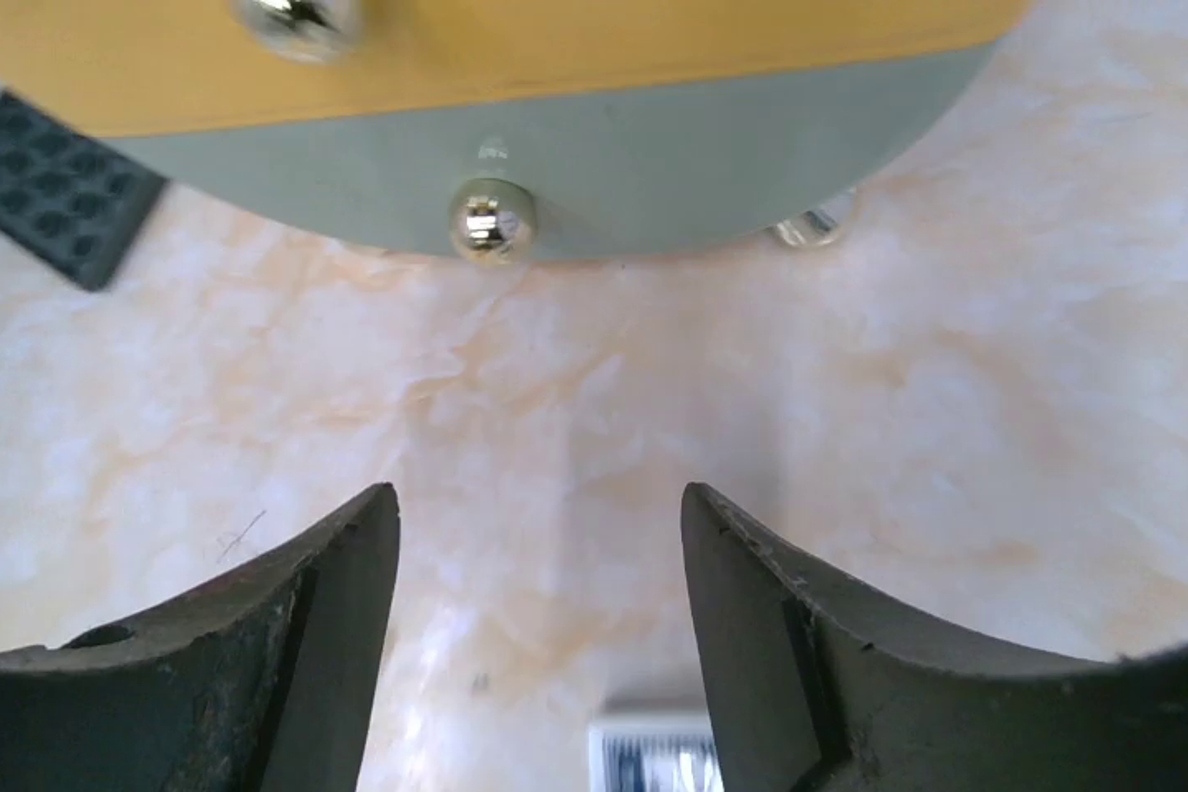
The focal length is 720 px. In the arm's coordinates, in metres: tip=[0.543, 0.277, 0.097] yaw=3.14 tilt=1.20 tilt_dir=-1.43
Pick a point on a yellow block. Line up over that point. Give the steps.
Yellow block: pixel (139, 66)
Going straight down, the gripper lands at: (631, 538)
Error right in the image ≈ -0.070 m
Error up in the image ≈ 0.087 m
Image right, in the arm's axes = (cos(yaw), sin(yaw)) = (cos(3.14), sin(3.14)) = (-1.000, 0.002)
Image up, in the arm's axes = (-sin(yaw), cos(yaw)) = (-0.002, -1.000)
Move = error right × image right + error up × image up = -0.070 × (-1.000, 0.002) + 0.087 × (-0.002, -1.000) = (0.070, -0.087) m
New position = tip + move = (0.543, 0.277) + (0.070, -0.087) = (0.613, 0.190) m
Distance to move = √(0.070² + (-0.087)²) = 0.112 m
Lined up before the move (within 0.02 m)? 0.112 ≥ 0.02, so no
